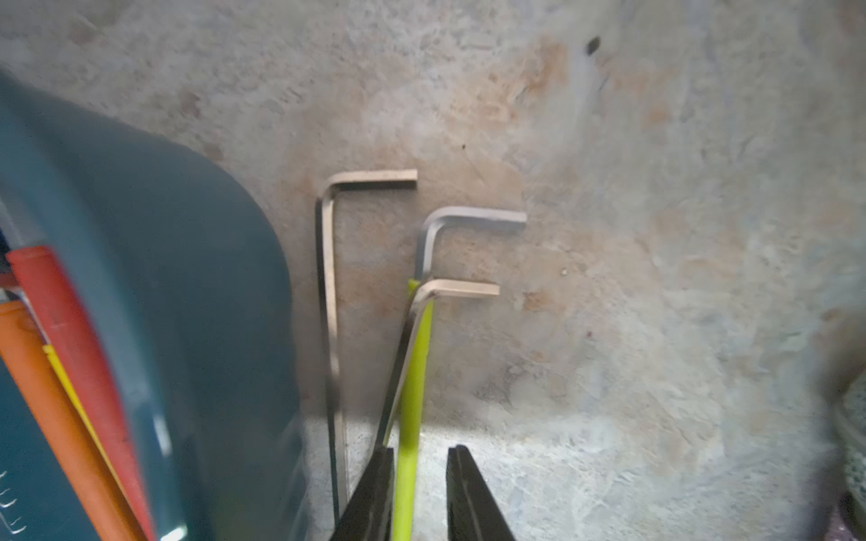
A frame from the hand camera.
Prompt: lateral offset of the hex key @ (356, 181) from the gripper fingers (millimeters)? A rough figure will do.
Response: left by 21 millimeters

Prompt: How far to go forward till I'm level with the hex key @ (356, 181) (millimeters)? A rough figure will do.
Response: roughly 33 millimeters

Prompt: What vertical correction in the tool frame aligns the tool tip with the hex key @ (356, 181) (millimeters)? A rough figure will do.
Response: up by 72 millimeters

